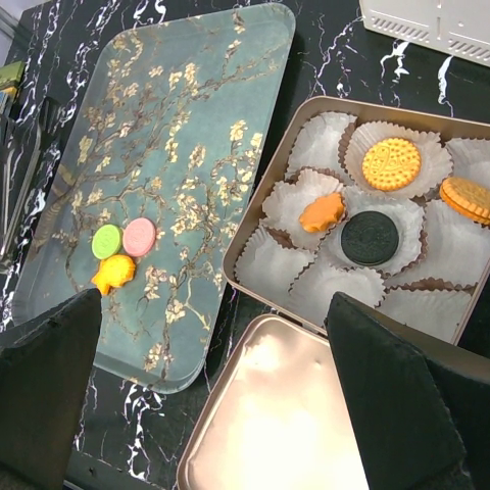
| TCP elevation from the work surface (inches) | 8.7 |
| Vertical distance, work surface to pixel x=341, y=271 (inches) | 0.8 |
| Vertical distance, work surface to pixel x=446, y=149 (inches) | 1.0 |
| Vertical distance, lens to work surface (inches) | 13.8 |
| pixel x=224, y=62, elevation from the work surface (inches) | 0.0 |
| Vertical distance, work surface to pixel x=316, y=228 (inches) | 1.0 |
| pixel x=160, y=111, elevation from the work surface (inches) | 0.0 |
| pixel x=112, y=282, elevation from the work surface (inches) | 0.7 |
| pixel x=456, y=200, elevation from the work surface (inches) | 1.5 |
